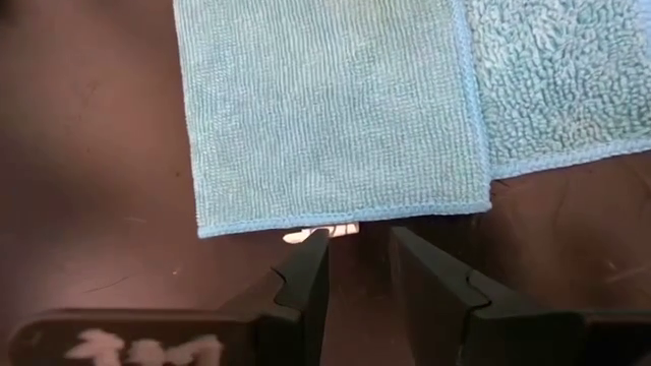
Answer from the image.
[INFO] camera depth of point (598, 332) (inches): 1.4
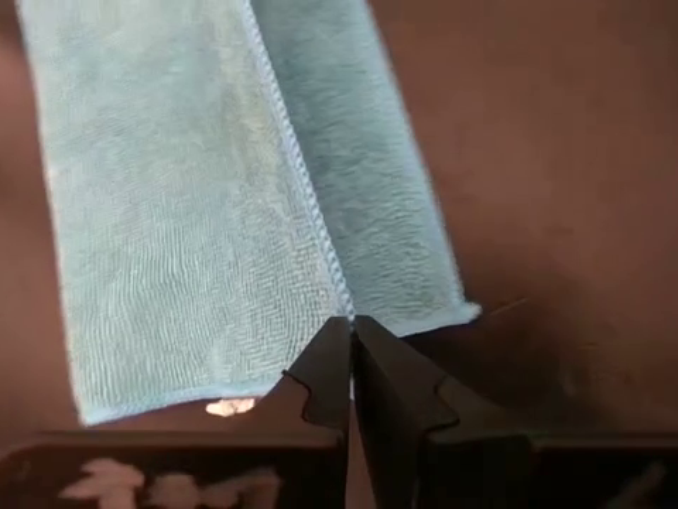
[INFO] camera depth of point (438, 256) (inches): 5.5
